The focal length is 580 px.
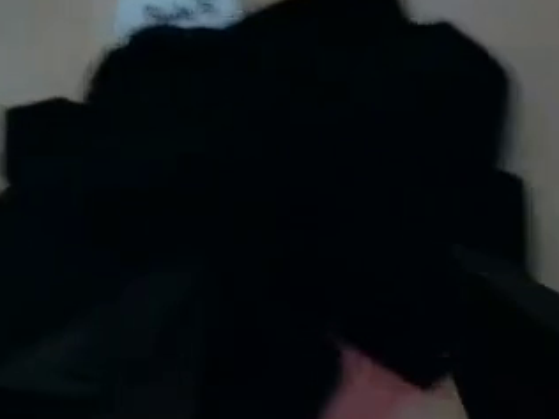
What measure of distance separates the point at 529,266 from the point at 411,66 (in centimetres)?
6.7

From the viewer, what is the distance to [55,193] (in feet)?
0.49

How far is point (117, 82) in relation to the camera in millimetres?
181

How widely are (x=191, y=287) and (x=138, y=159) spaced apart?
6.9 cm

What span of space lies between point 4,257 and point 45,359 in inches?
3.68

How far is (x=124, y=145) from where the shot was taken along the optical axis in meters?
0.16

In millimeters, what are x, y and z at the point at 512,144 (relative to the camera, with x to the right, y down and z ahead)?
(70, -20, 173)

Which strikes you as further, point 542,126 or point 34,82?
point 34,82

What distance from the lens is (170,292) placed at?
0.275 feet

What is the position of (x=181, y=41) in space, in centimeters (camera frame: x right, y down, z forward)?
(-3.1, -5.4, 17.9)

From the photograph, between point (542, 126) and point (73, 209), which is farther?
point (542, 126)

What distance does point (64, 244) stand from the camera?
14.5cm

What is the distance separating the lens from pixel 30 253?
14.5 cm

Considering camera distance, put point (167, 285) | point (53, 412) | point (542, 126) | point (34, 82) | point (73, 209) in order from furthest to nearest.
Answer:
point (34, 82), point (542, 126), point (73, 209), point (167, 285), point (53, 412)

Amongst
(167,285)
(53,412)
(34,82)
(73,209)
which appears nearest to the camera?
(53,412)

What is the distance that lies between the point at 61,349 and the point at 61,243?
8.5 cm

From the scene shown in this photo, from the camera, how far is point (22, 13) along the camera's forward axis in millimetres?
236

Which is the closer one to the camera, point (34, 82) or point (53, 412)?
point (53, 412)

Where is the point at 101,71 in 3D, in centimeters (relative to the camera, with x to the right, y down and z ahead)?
(-6.0, -4.6, 18.8)

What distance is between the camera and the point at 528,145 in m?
0.17

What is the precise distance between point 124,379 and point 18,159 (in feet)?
0.46

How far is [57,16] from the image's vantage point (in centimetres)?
23.0
